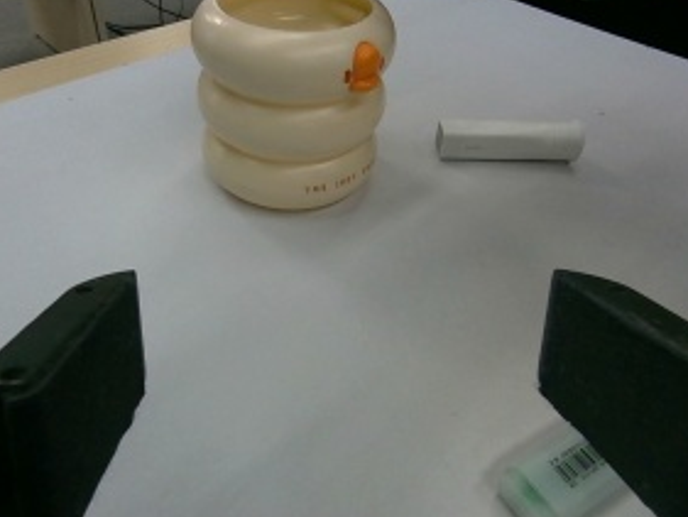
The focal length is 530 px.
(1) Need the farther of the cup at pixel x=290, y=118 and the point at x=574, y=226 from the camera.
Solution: point at x=574, y=226
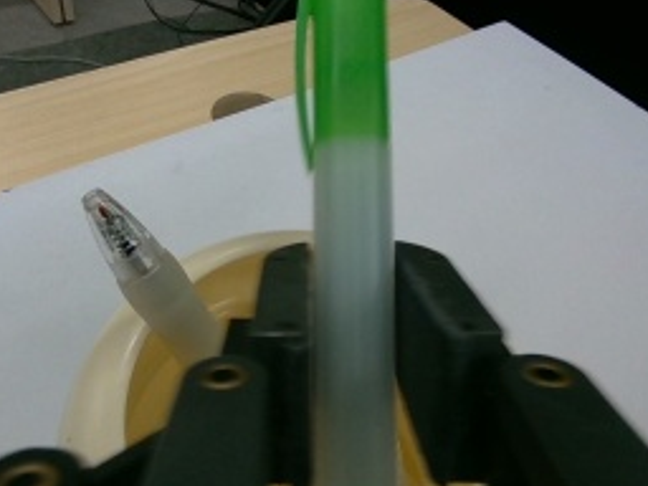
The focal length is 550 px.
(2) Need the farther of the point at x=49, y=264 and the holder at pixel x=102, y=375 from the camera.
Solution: point at x=49, y=264
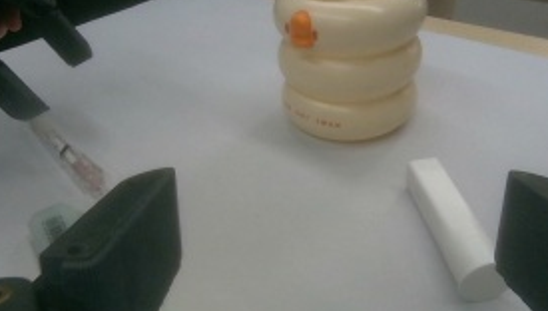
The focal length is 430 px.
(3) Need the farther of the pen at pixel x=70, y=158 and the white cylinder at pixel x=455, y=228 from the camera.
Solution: pen
